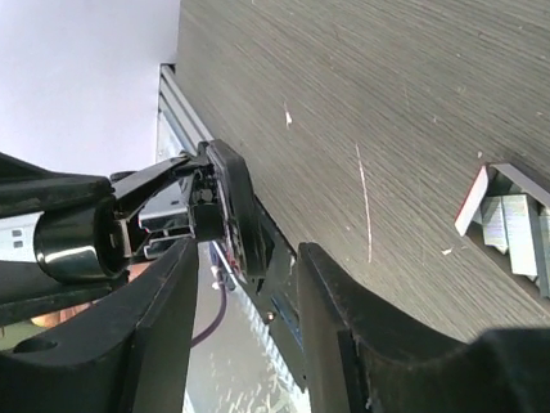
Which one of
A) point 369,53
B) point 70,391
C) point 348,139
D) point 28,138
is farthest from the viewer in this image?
point 28,138

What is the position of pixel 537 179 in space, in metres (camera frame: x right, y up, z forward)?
(0.114, 0.012, 0.223)

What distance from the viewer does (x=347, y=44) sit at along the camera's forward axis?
33.2 cm

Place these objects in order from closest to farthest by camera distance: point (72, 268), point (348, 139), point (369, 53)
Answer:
point (72, 268), point (369, 53), point (348, 139)

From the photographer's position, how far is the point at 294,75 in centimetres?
39.8

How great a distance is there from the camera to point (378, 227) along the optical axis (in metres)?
0.329

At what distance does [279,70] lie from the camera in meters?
0.422

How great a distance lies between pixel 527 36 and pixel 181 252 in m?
0.180

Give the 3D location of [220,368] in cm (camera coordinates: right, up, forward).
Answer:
(-7.2, -21.1, 66.3)

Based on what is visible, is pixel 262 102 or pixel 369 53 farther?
pixel 262 102

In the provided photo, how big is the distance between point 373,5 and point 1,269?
24.8cm

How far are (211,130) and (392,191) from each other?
1.067 feet

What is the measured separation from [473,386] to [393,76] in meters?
0.276

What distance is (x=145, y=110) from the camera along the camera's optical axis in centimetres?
78.9

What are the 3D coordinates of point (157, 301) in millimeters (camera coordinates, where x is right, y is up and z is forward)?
(-22, -18, 96)

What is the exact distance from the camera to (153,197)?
0.602ft

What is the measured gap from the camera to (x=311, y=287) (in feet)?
0.376

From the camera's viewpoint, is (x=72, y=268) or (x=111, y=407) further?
(x=72, y=268)

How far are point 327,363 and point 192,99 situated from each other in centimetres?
57.8

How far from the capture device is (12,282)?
6.76 inches

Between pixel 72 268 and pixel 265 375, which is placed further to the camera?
pixel 265 375

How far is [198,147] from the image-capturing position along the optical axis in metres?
0.601

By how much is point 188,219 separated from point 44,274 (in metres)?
0.056
